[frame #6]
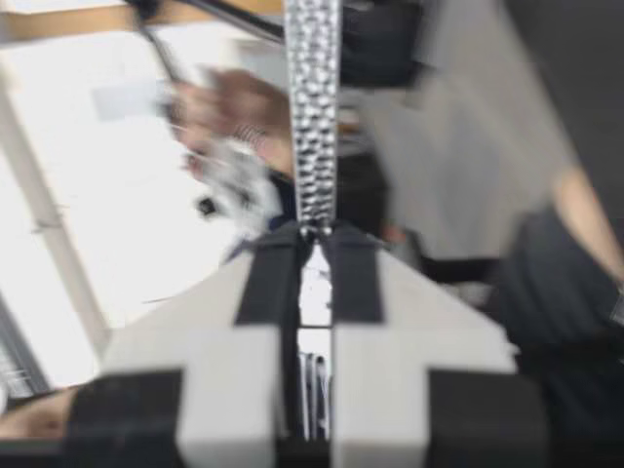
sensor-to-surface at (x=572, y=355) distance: 48.8 cm
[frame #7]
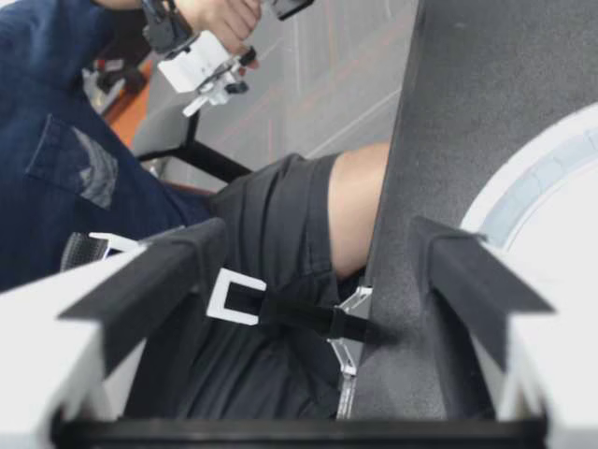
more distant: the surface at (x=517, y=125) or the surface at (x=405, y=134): The surface at (x=405, y=134)
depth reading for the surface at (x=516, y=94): 45.0 cm
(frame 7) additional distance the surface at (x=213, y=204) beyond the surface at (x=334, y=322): 41.8 cm
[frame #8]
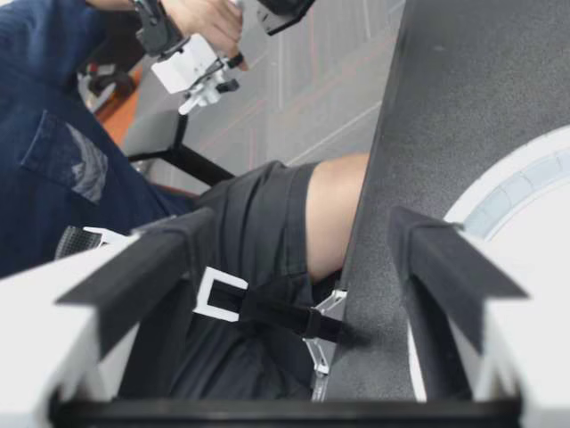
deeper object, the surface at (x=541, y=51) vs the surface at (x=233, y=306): The surface at (x=233, y=306)
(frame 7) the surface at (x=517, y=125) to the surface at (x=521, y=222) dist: 8.0 cm
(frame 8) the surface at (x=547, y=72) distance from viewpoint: 42.7 cm
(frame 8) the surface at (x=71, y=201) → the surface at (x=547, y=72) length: 54.7 cm
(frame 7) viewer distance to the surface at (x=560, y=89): 41.9 cm
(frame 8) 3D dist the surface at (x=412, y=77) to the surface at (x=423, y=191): 13.2 cm
